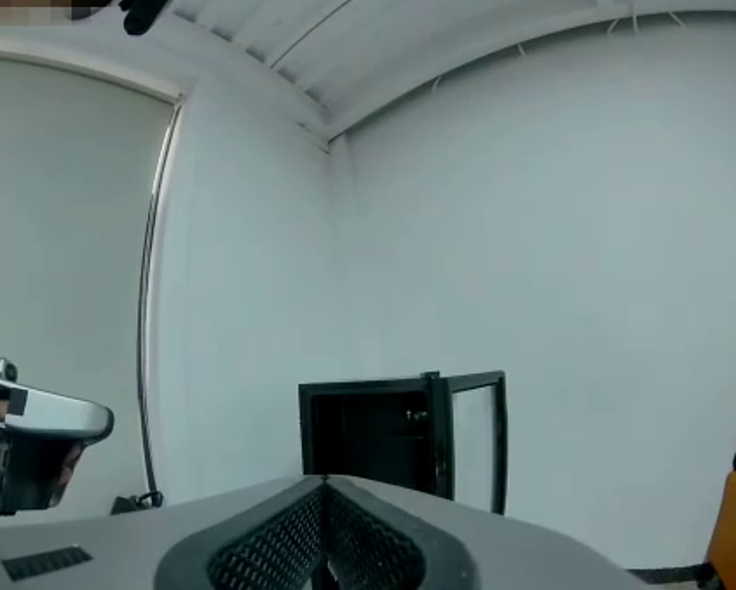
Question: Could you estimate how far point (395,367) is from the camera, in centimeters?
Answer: From where the picture was taken, point (395,367) is about 134.6 cm away.

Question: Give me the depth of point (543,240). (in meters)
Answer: The distance between the lens and point (543,240) is 1.100 m.

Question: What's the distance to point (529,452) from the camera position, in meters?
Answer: Measured from the camera, point (529,452) is 0.939 m away.

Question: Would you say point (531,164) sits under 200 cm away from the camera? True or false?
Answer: true

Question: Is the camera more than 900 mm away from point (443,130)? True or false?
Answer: true

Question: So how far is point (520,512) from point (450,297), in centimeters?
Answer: The 3D distance between point (520,512) and point (450,297) comes to 105.4 cm.

